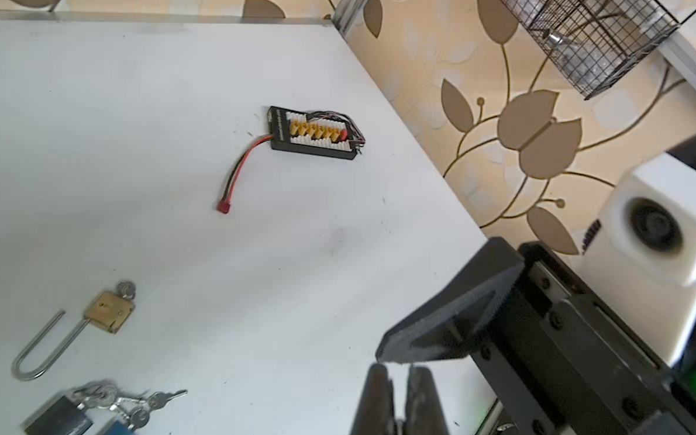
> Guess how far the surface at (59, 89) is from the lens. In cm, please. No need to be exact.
49 centimetres.
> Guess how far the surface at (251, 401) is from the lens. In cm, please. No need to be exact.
43 centimetres.
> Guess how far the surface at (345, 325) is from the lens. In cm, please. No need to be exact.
51 centimetres.
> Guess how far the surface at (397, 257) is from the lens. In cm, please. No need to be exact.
60 centimetres.
